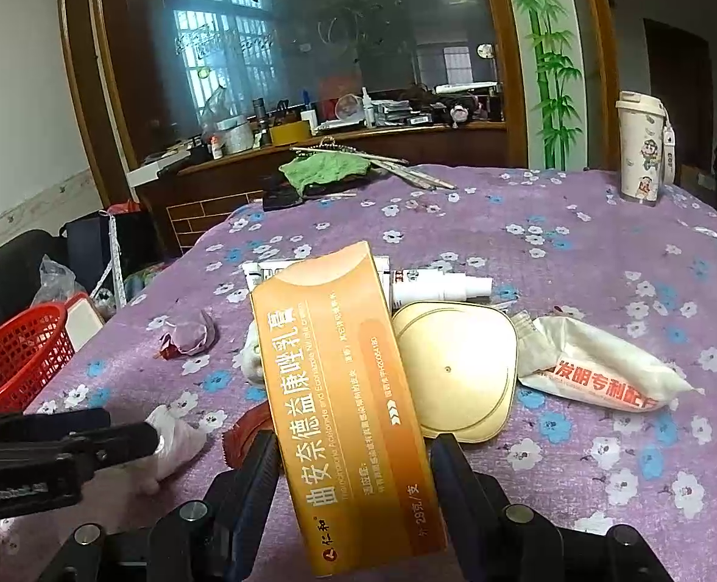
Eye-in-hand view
Of the orange box near (348,410) and the gold lid near (458,374), the one in front from the camera's view is the orange box.
Between the orange box near (348,410) and the gold lid near (458,374), the distance is 7.0 centimeters.
The range from the camera to pixel (143,193) is 117.8 centimeters.
